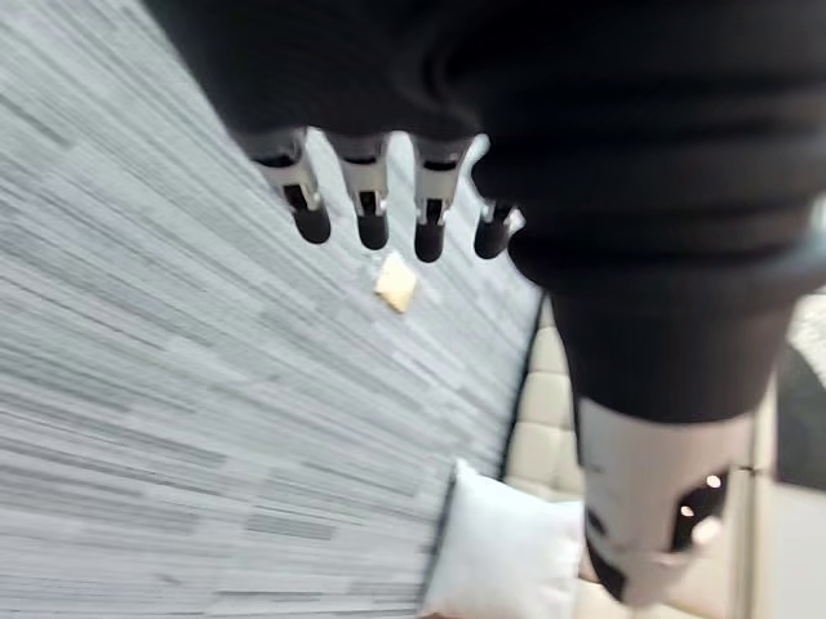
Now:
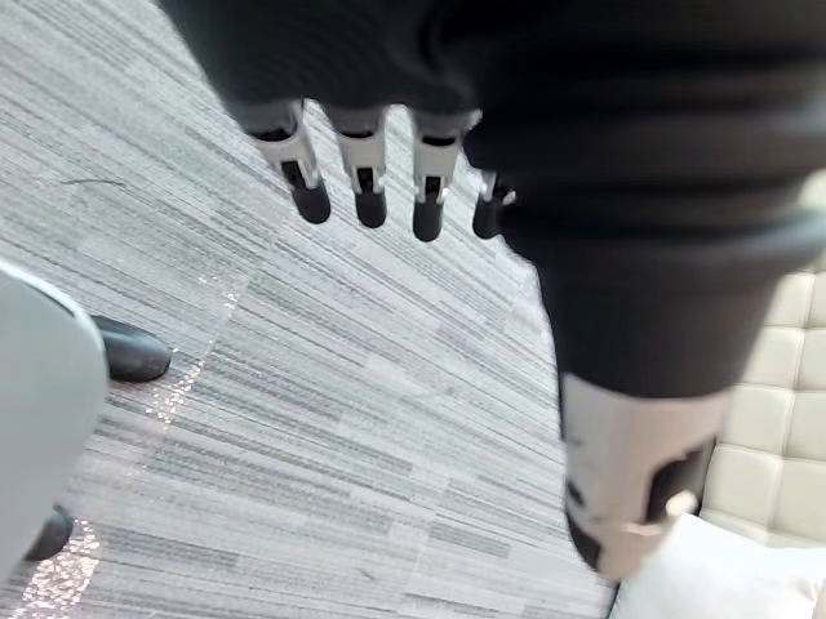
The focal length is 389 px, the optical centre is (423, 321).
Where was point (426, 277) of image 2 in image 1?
[248, 256]
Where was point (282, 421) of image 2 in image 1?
[45, 412]
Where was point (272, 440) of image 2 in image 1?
[31, 437]
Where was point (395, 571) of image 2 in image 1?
[201, 572]
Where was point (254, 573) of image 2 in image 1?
[16, 593]
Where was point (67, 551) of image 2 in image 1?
out of view
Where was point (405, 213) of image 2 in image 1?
[224, 184]
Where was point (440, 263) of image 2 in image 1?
[265, 243]
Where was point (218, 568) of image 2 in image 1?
out of view
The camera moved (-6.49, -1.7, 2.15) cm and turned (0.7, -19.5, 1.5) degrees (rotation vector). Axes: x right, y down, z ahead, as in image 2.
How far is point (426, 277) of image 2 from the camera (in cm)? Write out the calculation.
In image 1: (248, 256)
Lens distortion: small
Without the rotation = (248, 256) rotated by (-0.7, 19.5, -1.5) degrees = (390, 269)
Parallax in x = 390 - 426 = -36 px
Pixels from centre = 390 - 423 = -33 px
Depth = (focal length * move right - pixels from centre * move ahead) / parallax = (389 * (-6.49) - (-33) * 2.15) / (-36) = (-2524.61 - (-70.95)) / (-36) = -2453.66 / (-36) = 68.2 cm
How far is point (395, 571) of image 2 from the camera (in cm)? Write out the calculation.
In image 1: (201, 572)
Lens distortion: small
Without the rotation = (201, 572) rotated by (-0.7, 19.5, -1.5) degrees = (358, 553)
Parallax in x = 358 - 395 = -37 px
Pixels from centre = 358 - 423 = -65 px
Depth = (focal length * move right - pixels from centre * move ahead) / parallax = (389 * (-6.49) - (-65) * 2.15) / (-37) = (-2524.61 - (-139.75)) / (-37) = -2384.86 / (-37) = 64.5 cm
